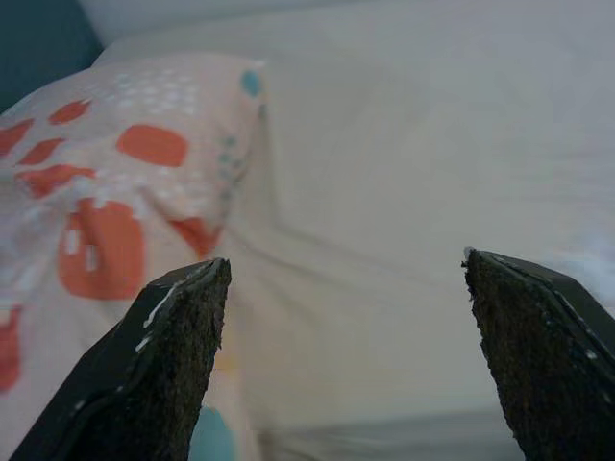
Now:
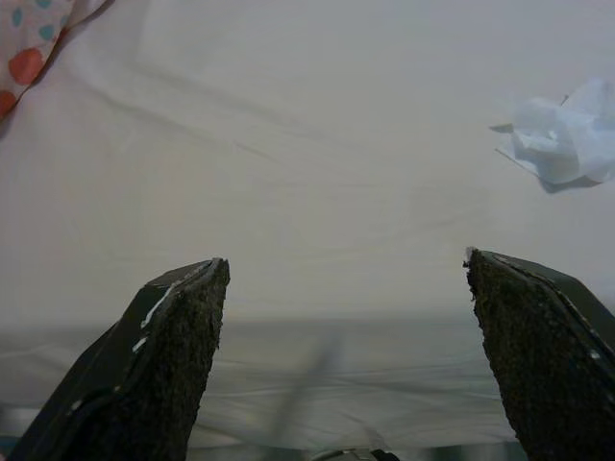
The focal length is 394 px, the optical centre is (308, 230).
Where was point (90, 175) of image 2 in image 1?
[276, 317]
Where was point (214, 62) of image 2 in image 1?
[329, 222]
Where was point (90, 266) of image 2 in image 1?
[301, 382]
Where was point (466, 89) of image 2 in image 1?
[504, 234]
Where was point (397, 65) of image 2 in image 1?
[454, 217]
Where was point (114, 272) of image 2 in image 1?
[318, 384]
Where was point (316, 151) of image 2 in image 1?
[420, 288]
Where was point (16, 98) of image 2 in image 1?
hidden
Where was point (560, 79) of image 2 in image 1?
[562, 222]
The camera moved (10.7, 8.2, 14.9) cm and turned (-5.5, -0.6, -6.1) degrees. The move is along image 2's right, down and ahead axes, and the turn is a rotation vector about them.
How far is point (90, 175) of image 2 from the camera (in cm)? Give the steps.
Match in image 1: (276, 317)
Lens distortion: small
Without the rotation = (276, 317) rotated by (5.5, 0.6, 6.1) degrees = (274, 274)
Disparity in x = 274 - 90 = 184 px
Pixels from centre = 274 - 308 = -34 px
Depth = (focal length * move right - pixels from centre * move ahead) / disparity = (394 * 10.7 - (-34) * 14.9) / 184 = (4215.8 - (-506.6)) / 184 = 4722.4 / 184 = 25.7 cm
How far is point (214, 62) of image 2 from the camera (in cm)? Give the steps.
Match in image 1: (329, 222)
Lens distortion: small
Without the rotation = (329, 222) rotated by (5.5, 0.6, 6.1) degrees = (336, 187)
Disparity in y = 187 - 62 = 125 px
Pixels from centre = 187 - 230 = -43 px
Depth = (focal length * move down - pixels from centre * move ahead) / disparity = (394 * 8.2 - (-43) * 14.9) / 125 = (3230.8 - (-640.7)) / 125 = 3871.5 / 125 = 31.0 cm
